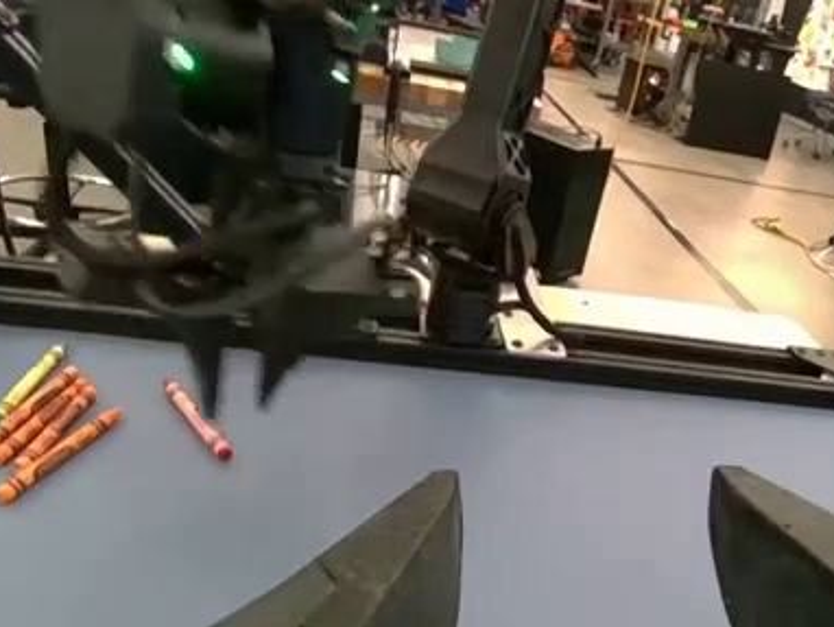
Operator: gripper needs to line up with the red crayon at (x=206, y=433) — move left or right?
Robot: left
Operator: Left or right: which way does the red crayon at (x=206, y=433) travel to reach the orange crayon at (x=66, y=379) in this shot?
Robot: left
